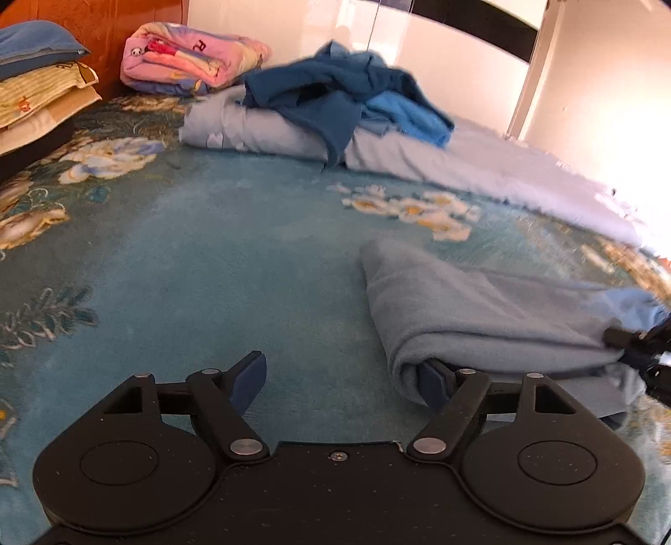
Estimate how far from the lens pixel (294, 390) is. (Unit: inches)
6.3 inches
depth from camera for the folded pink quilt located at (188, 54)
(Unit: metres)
0.683 metres
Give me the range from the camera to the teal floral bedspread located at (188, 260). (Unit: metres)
0.222 metres
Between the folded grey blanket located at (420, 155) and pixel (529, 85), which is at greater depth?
pixel (529, 85)
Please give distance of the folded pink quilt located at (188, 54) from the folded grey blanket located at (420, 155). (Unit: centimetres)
79.9 centimetres
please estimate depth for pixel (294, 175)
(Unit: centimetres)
39.0 centimetres
